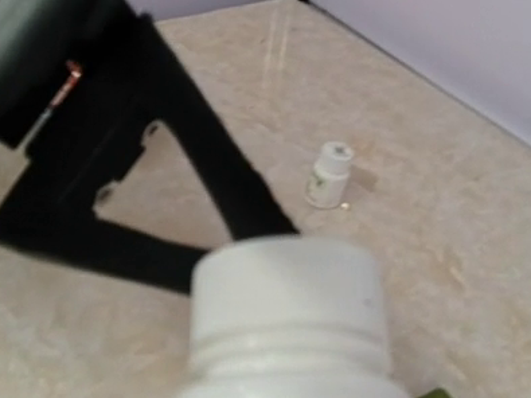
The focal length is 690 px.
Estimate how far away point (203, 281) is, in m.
0.093
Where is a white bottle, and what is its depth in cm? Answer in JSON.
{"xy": [288, 312], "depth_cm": 8.2}
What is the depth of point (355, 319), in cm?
8.4
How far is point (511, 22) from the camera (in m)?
0.707
